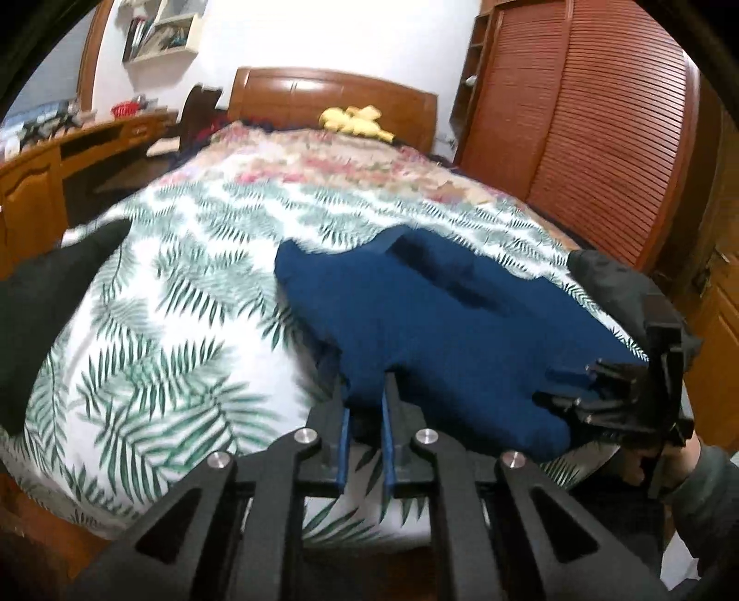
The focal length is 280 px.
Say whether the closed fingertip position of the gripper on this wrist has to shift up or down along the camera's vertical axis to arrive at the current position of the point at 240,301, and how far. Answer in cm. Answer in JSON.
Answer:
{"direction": "up", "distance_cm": 4.1}

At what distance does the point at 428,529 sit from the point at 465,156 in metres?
1.976

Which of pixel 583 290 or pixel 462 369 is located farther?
pixel 583 290

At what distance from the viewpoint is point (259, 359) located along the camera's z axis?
223 millimetres

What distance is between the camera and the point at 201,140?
3.433ft

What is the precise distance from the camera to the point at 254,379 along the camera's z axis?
204 millimetres

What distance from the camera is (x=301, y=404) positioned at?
198 mm

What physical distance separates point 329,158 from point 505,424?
1.282 meters

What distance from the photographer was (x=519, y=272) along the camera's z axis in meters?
0.525

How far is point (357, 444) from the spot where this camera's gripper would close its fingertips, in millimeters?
83

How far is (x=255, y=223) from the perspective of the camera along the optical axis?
466 millimetres

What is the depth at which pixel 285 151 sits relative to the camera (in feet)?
3.690

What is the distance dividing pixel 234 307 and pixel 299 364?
0.330 ft

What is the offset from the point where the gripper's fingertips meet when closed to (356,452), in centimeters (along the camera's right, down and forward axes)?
(-0.7, 6.7, 5.0)

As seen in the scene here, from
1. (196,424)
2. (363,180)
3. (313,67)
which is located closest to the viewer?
(196,424)

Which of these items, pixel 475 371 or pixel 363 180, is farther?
pixel 363 180

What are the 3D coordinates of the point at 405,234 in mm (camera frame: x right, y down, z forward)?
(52, -97, 367)

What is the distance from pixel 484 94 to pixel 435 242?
1763 millimetres

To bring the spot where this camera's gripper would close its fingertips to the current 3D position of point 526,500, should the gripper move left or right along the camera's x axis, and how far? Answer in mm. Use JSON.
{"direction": "right", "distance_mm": 39}

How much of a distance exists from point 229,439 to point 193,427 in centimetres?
2.9

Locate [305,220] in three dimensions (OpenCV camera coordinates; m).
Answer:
(-0.117, -0.166, 0.517)

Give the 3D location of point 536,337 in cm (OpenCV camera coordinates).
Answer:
(19.8, 3.6, 28.6)

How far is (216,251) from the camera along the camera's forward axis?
369 millimetres

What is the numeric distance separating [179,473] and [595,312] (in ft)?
2.226

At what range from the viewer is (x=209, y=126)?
1.185 meters

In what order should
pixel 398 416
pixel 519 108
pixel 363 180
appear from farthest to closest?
pixel 519 108 > pixel 363 180 > pixel 398 416
